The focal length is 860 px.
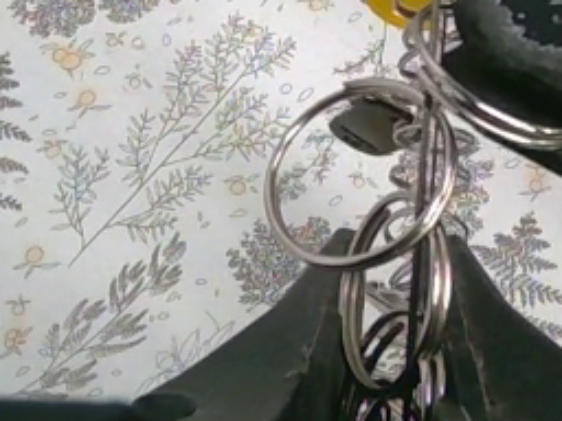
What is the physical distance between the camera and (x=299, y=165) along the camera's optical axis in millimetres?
462

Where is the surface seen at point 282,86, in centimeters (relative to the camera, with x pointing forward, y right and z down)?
(47.4, 0.1, -6.9)

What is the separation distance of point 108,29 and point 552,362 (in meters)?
0.435

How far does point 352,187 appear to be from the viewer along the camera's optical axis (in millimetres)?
458

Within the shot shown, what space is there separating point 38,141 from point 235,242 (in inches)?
4.66

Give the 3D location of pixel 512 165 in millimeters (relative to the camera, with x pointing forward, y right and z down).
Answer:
(457, 127, -24)

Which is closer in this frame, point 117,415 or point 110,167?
point 117,415

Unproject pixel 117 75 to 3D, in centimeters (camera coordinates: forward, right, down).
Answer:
(48.0, -8.8, -7.4)

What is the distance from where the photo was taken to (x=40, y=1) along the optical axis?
19.43 inches

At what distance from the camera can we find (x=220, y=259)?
0.451m

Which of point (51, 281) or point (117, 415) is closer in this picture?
point (117, 415)

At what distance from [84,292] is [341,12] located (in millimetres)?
206

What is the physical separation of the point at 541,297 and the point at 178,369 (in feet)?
0.614

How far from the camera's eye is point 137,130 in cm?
47.1

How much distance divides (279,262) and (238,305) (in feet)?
0.099

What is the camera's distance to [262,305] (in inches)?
17.47

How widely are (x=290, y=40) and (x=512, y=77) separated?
402mm

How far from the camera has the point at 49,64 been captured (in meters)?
0.483

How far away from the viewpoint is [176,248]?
17.84 inches

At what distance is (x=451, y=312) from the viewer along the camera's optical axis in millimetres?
106
